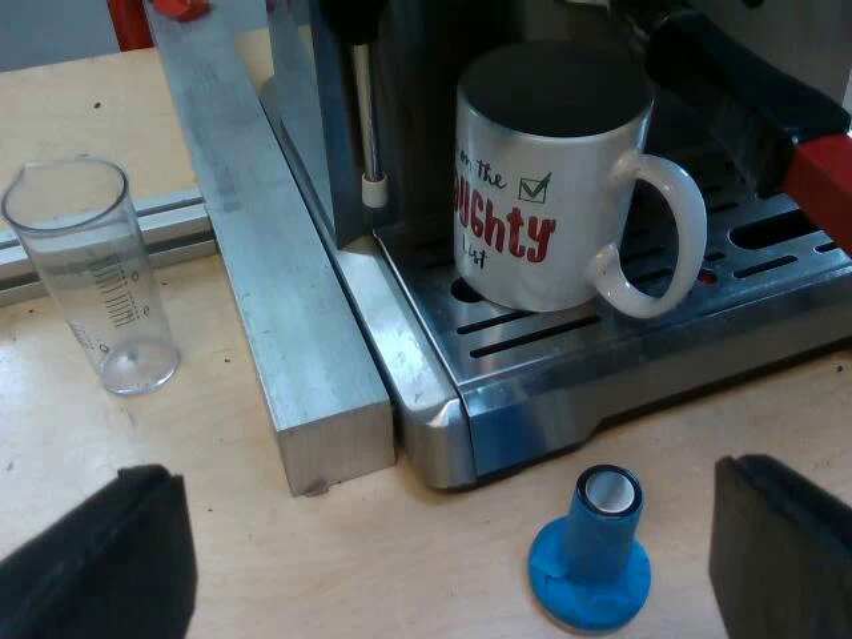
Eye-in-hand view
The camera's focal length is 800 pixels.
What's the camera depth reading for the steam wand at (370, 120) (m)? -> 0.365 meters.
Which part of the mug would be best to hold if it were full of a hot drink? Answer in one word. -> Handle
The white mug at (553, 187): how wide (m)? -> 0.100 meters.
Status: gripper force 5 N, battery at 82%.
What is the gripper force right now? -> The gripper force is 5 N.
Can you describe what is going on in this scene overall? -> A mug sits on the slotted metal tray of what looks like an espresso machine, which stands on a light wooden surface. A clear measuring cup is off to the left beside a long metal bar, and a blue object with a round base stands in front of the machine. Dark gripper fingers show at the lower corners.
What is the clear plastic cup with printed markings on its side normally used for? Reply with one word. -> Measuring
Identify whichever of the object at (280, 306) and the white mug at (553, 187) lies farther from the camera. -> The object at (280, 306).
